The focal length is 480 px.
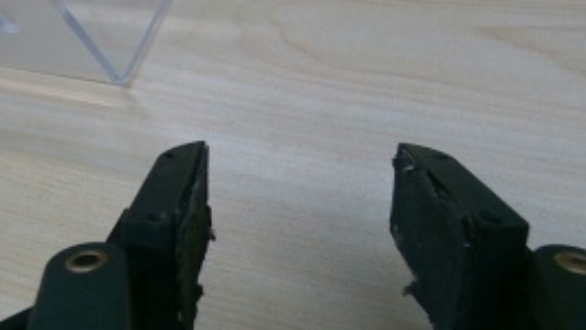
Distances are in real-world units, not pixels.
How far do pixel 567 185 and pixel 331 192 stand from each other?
2.48 inches

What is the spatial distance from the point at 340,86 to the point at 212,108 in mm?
43

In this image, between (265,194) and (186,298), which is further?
(265,194)

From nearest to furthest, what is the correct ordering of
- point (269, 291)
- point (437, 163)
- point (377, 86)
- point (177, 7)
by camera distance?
point (437, 163) < point (269, 291) < point (377, 86) < point (177, 7)

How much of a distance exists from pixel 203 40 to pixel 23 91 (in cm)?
7.1

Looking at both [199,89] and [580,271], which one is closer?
[580,271]

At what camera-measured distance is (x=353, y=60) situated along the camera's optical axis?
0.160 meters

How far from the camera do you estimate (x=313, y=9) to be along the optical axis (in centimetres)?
17.2

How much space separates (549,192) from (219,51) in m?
0.112

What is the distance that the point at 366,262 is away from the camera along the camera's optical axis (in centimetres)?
13.1

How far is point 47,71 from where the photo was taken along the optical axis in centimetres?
17.1

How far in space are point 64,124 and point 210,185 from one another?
0.200 feet

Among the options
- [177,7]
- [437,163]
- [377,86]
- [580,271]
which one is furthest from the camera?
[177,7]

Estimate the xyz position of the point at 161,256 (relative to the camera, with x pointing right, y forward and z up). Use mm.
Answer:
(-20, 72, -14)

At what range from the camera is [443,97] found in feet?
0.492

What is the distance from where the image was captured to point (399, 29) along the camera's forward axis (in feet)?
0.535

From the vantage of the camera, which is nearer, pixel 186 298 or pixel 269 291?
pixel 186 298

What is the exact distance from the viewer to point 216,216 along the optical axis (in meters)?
0.142

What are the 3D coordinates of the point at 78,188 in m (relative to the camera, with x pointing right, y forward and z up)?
(-0.070, 0.151, -0.008)

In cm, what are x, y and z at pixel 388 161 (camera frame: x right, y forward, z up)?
(2.8, 14.3, 0.1)

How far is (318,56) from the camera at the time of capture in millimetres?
162

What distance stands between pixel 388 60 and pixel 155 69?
81mm

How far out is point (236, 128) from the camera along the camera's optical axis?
0.154 meters
